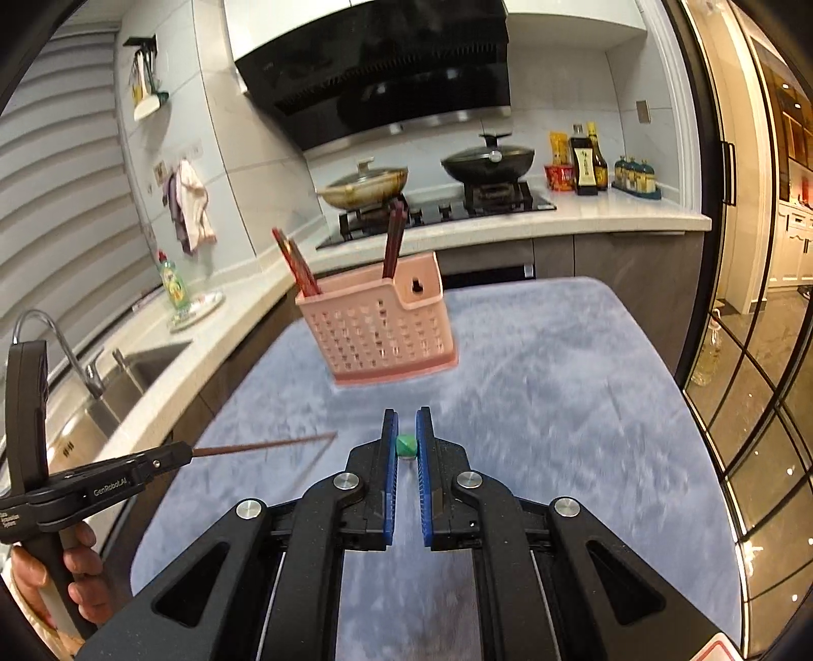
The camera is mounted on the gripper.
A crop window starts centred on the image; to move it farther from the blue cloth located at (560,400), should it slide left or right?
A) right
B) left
B
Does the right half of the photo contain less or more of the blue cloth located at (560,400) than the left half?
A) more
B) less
A
